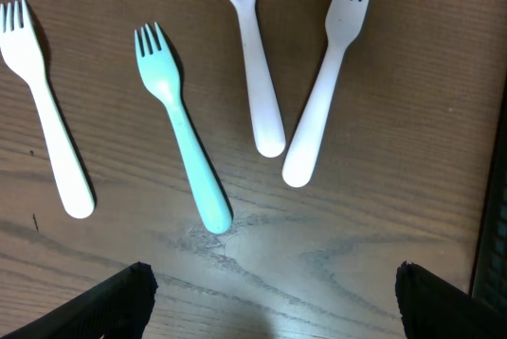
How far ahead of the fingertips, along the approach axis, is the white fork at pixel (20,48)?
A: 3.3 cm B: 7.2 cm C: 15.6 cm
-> C
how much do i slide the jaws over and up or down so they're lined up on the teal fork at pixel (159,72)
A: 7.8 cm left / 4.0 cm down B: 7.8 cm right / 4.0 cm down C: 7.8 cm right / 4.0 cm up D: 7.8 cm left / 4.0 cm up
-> D
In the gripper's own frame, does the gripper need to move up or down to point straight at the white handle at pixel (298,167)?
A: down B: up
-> A
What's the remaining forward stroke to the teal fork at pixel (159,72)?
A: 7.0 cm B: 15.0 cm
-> B
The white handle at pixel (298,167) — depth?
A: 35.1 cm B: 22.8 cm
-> B
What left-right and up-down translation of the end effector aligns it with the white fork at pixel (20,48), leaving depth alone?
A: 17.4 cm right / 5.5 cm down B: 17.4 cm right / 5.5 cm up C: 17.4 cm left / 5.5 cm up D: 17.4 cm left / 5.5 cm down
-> C
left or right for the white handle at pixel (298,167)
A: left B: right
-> B
